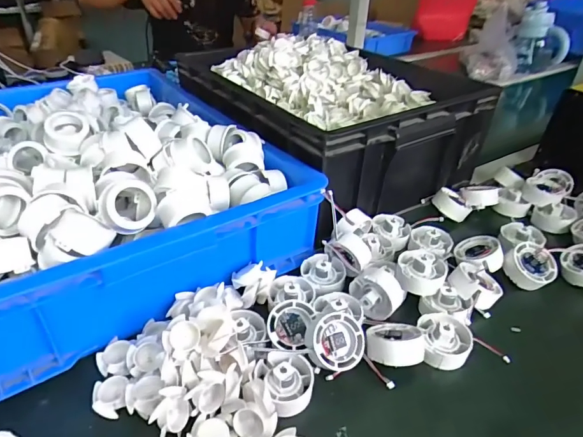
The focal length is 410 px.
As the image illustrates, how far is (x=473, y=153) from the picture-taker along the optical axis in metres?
0.66

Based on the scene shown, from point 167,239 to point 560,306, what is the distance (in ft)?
1.55

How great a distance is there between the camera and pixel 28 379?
1.202 feet

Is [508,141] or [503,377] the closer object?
[503,377]

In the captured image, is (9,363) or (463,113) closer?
(9,363)

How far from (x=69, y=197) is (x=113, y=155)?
0.278 ft

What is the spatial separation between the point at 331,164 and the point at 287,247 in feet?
0.42

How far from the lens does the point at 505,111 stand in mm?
1378

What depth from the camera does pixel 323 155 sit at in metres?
0.48

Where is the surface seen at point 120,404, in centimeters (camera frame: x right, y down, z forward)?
(-15.3, 16.6, 35.7)

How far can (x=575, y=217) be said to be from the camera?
1.965ft

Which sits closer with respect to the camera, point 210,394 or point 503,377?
point 210,394

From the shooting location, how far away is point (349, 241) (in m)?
0.51

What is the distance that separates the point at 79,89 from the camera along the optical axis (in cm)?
72.6

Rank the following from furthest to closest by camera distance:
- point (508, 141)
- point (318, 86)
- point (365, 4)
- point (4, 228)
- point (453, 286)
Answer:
point (508, 141) > point (365, 4) > point (318, 86) > point (453, 286) > point (4, 228)

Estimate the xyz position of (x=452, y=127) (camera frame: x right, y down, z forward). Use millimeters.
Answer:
(223, -126, 575)

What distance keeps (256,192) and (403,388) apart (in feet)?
0.84

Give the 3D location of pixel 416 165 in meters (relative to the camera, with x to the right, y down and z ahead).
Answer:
(0.202, -0.086, 0.671)

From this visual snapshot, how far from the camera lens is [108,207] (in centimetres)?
38.0

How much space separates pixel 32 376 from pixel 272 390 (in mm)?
221

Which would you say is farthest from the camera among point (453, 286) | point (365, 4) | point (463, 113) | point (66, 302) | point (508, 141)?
point (508, 141)

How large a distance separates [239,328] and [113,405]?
5.15 inches

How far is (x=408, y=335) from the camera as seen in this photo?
1.330ft
